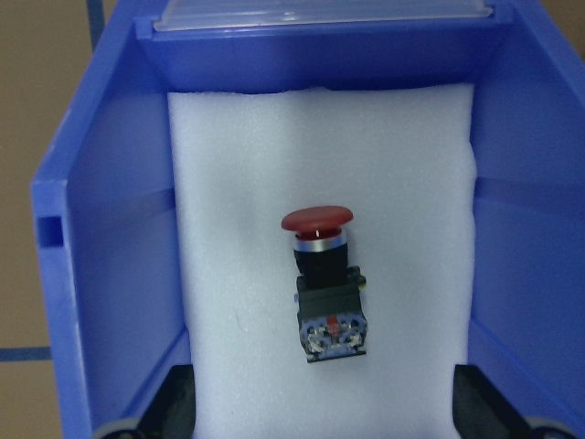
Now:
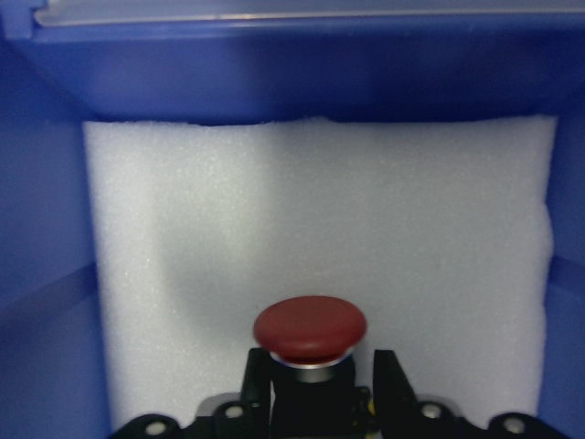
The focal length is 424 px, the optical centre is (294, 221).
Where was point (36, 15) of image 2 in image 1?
[154, 24]
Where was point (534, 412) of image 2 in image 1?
[470, 288]
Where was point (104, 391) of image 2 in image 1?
[179, 276]
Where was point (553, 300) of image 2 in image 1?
[477, 206]
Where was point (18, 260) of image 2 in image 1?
[142, 170]
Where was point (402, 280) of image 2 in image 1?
[377, 196]
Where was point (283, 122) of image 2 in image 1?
[297, 91]
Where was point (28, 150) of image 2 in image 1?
[145, 106]
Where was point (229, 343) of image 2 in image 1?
[263, 242]
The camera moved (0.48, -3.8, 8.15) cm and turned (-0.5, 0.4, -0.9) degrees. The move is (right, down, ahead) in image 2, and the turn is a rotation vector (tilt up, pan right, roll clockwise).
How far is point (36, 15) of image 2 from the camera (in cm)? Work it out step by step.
Same point in image 1: (154, 24)
Lens distortion: small
With the camera's turn undone = (154, 24) rotated by (0.5, -0.4, 0.9) degrees = (153, 17)
Disparity in x = 153 − 36 = 117 px
Pixels from centre = 153 − 294 = -141 px
Depth = (focal length × move right − pixels from centre × move ahead) ÷ disparity = (424 × 0.48 − (-141) × 8.15) ÷ 117 = (203.52 − (-1149.15)) ÷ 117 = 1352.67 ÷ 117 = 11.6 cm
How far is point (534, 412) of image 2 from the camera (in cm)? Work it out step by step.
Same point in image 1: (470, 288)
Lens distortion: small
With the camera's turn undone = (470, 288) rotated by (0.5, -0.4, 0.9) degrees = (465, 287)
Disparity in y = 287 − 412 = -125 px
Pixels from centre = 287 − 221 = 66 px
Depth = (focal length × move down − pixels from centre × move ahead) ÷ disparity = (424 × (-3.8) − 66 × 8.15) ÷ (-125) = (-1611.2 − 537.9) ÷ (-125) = -2149.1 ÷ (-125) = 17.2 cm
